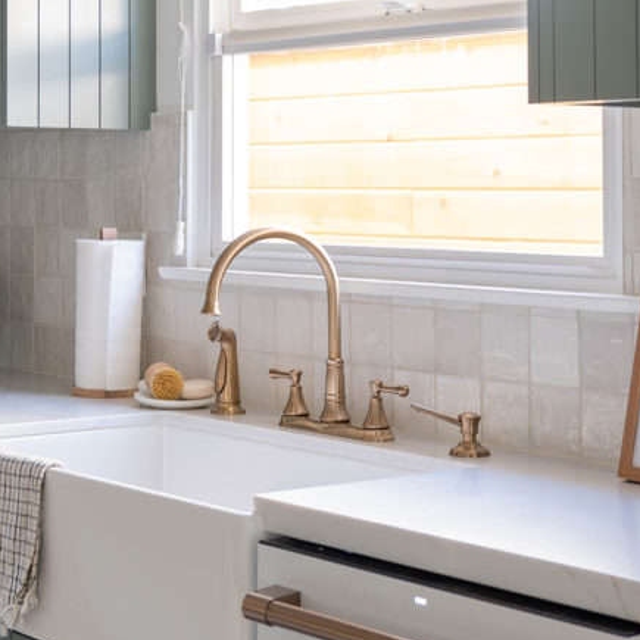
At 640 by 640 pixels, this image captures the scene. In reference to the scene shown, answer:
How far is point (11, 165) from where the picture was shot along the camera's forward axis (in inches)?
151

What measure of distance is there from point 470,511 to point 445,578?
17 cm

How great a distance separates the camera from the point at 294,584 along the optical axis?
6.57 ft

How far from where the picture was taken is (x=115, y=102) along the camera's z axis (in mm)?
3368

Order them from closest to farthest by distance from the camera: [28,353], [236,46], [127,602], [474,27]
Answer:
[127,602]
[474,27]
[236,46]
[28,353]

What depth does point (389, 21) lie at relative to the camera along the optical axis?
289 cm

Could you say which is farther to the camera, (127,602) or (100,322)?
(100,322)

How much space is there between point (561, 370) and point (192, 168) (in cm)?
107

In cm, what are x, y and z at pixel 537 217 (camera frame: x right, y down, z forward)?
(35, -16, 269)

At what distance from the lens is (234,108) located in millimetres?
3296

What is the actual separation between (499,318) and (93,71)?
1119 mm

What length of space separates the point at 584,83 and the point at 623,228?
0.43m

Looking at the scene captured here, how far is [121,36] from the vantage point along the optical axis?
338 cm

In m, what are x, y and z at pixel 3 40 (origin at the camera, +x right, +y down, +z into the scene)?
(-0.60, -0.53, 3.20)

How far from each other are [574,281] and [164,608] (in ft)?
2.72

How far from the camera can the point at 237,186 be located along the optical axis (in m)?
3.30

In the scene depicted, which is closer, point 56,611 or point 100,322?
point 56,611

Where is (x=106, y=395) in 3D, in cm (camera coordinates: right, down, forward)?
(-42, 15, 328)

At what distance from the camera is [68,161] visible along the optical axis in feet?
12.0

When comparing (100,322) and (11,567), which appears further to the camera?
(100,322)

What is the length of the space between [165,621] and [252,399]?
3.11 ft

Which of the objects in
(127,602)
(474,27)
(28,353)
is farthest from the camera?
(28,353)

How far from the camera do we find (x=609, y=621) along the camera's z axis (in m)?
1.65
